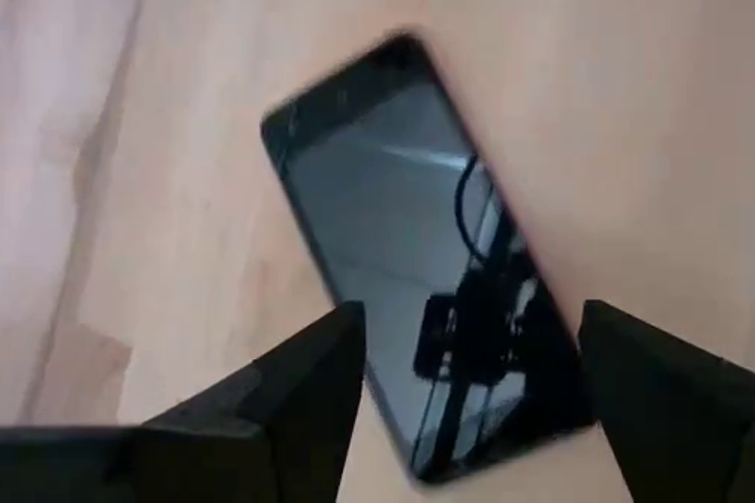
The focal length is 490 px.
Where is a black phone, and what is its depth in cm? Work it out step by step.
Location: (400, 234)
Edge pixels: (336, 74), (514, 455)
Span in the image = sqrt((514 - 336)**2 + (455 - 74)**2) = 421 px
Actual span ~ 15.5 cm
Distance from the camera = focal length * actual span / span in the image = 490 * 15.5 / 421 = 18.0 cm
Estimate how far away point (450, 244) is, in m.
0.175
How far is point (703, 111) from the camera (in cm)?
15.8
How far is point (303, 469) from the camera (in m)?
0.067
